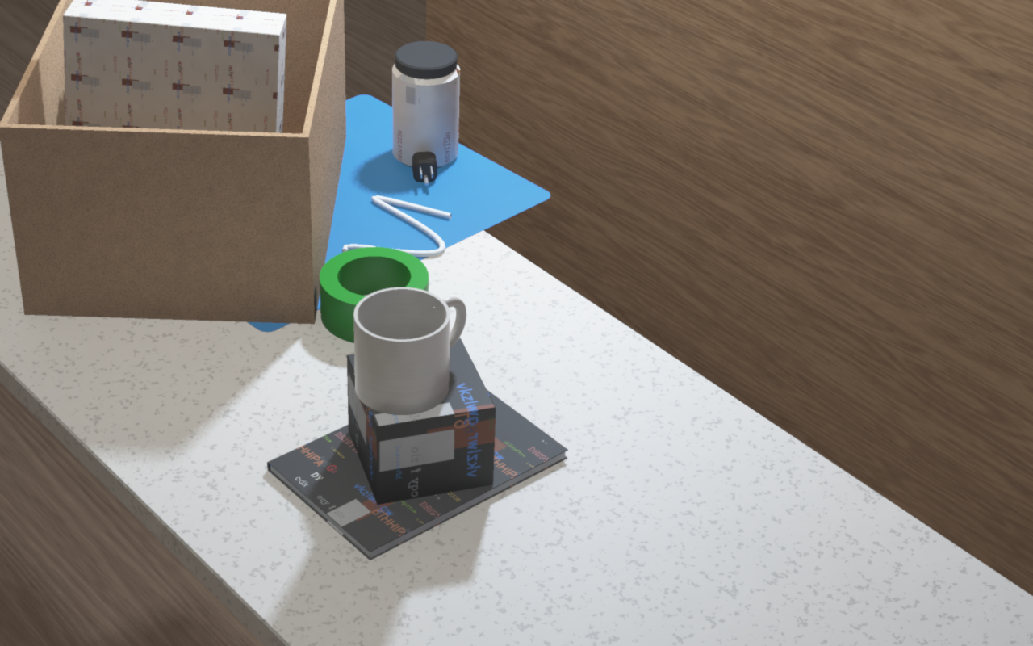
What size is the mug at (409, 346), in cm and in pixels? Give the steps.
True size ≈ 11.6 cm
Endpoints: (409, 287), (409, 414)
Apparent size = 414 - 287 = 127 px
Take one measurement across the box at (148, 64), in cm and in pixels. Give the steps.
True size ≈ 22.3 cm
Endpoints: (64, 61), (284, 69)
Apparent size = √((284 - 64)² + (69 - 61)²) = 220 px
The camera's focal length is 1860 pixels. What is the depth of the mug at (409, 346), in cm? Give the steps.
Distance from the camera = focal length · true size / apparent size = 1860 · 11.6 / 127 = 169.9 cm
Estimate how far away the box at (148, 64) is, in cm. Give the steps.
Distance from the camera = focal length · true size / apparent size = 1860 · 22.3 / 220 = 188.5 cm
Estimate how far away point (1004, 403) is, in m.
2.043
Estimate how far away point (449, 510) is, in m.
1.681
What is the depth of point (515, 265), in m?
2.039
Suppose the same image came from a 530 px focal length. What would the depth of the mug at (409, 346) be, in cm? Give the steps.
Distance from the camera = focal length · true size / apparent size = 530 · 11.6 / 127 = 48.4 cm
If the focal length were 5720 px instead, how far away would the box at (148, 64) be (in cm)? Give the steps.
Distance from the camera = focal length · true size / apparent size = 5720 · 22.3 / 220 = 579.8 cm
